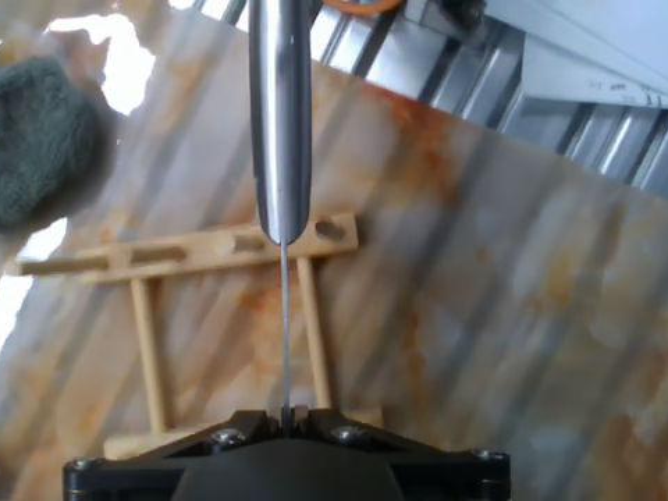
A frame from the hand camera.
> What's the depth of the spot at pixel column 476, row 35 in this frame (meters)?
0.347 m
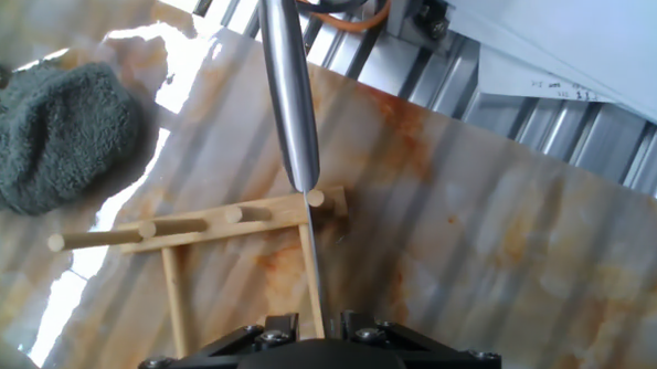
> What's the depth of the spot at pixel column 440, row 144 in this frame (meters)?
0.347 m
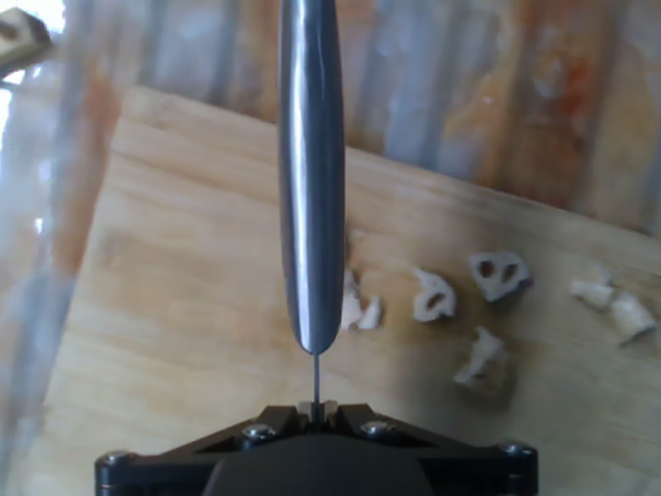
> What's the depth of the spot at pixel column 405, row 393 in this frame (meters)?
0.275 m
